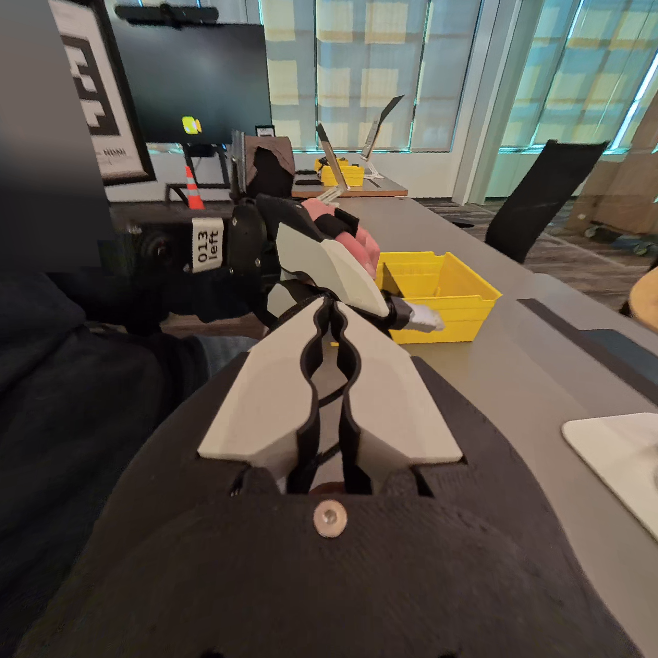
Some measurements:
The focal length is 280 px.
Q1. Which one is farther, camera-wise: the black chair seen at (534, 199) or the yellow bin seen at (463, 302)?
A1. The black chair.

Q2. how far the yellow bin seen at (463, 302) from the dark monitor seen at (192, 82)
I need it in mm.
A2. Roughly 3772mm.

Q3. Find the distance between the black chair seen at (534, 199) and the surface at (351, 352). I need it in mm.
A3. Roughly 1441mm.

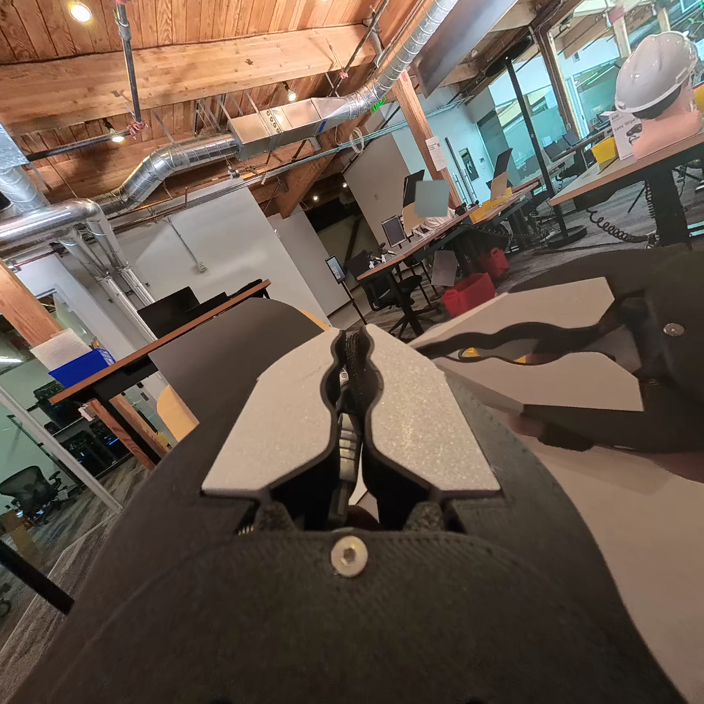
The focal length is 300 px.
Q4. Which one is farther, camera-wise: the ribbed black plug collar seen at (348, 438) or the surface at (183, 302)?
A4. The surface at (183, 302).

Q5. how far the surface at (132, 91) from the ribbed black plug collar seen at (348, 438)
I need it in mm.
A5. Roughly 3263mm.

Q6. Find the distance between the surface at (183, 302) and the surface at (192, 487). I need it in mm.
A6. Roughly 2022mm.

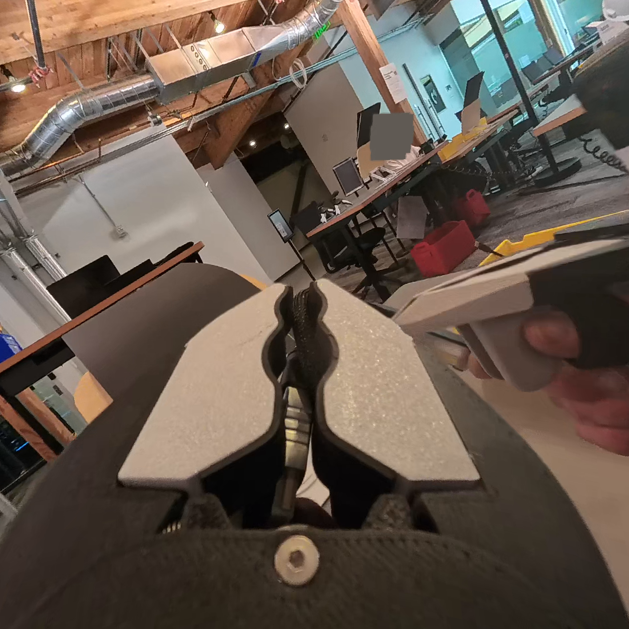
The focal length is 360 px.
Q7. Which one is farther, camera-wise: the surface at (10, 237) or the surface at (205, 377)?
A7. The surface at (10, 237).

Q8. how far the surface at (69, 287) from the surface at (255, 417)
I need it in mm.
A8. Roughly 1996mm.

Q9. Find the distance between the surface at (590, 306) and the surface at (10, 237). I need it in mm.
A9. Roughly 4932mm.

